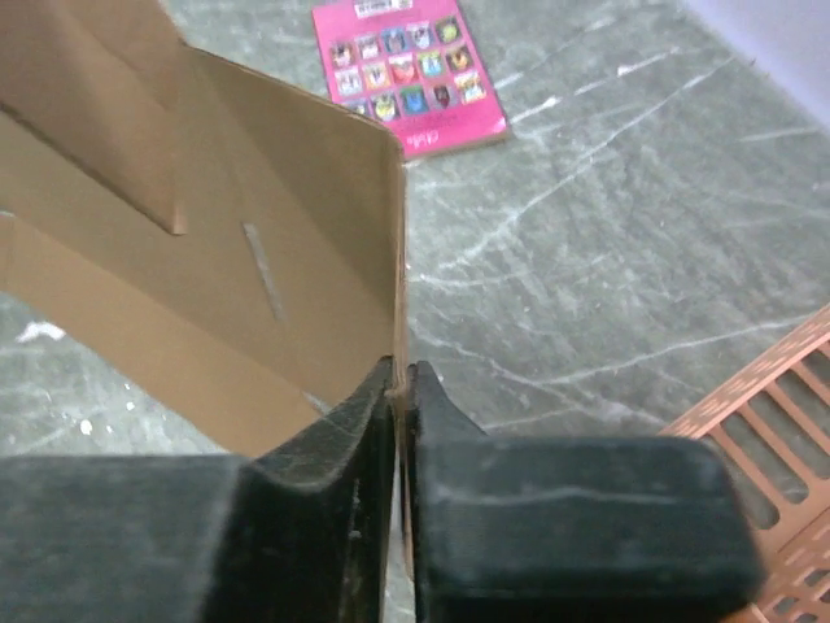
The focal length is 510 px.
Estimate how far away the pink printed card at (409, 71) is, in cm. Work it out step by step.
Actual size ~ 12.8 cm
Endpoints: (330, 90), (478, 56)
Apparent size = sqrt((478 - 330)**2 + (90 - 56)**2) = 152 px
Distance from the camera = focal length * actual size / apparent size = 510 * 12.8 / 152 = 42.9 cm
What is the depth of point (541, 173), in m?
0.386
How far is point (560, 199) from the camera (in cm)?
37.6
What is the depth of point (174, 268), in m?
0.285
